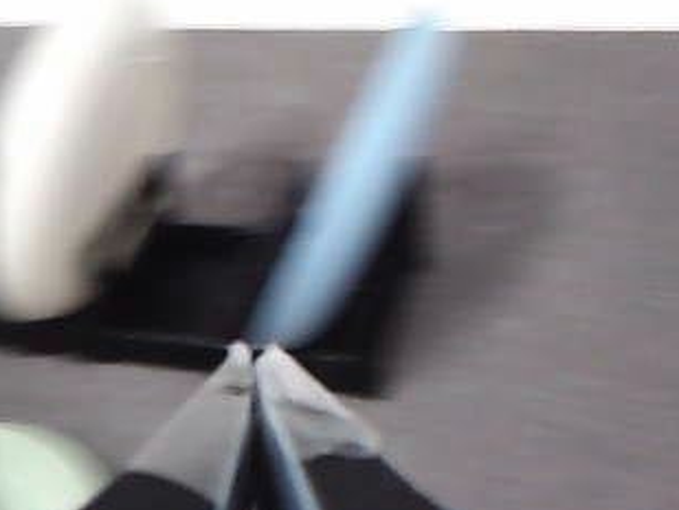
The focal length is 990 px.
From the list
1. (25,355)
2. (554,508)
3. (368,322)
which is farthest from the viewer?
(25,355)

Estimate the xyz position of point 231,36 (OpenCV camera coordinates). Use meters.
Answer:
(-0.096, -0.197, 0.875)

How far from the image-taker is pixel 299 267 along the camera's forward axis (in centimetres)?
44.6

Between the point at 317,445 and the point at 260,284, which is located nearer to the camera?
the point at 317,445

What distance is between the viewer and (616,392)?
514 millimetres

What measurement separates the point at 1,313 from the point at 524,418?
0.983 ft

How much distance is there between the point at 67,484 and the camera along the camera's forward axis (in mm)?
476

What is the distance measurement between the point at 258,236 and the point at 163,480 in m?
0.53

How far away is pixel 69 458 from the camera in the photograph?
18.96 inches

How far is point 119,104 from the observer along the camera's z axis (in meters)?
0.51

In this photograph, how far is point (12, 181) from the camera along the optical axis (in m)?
0.45

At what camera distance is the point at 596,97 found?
28.70 inches

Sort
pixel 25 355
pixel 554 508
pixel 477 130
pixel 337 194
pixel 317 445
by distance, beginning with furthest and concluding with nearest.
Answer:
pixel 477 130
pixel 25 355
pixel 554 508
pixel 337 194
pixel 317 445

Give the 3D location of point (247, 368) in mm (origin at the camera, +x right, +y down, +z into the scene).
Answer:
(-12, 14, 127)

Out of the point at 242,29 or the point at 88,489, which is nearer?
the point at 88,489

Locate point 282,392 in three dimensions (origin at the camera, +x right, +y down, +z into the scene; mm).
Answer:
(-7, 16, 118)

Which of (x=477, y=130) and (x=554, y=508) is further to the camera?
(x=477, y=130)

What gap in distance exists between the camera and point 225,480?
0.10 meters

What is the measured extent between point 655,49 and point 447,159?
0.684 ft

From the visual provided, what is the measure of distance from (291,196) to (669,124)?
0.857 feet

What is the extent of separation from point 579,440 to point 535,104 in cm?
31.0

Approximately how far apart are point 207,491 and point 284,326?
1.263ft

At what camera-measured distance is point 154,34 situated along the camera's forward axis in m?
0.54
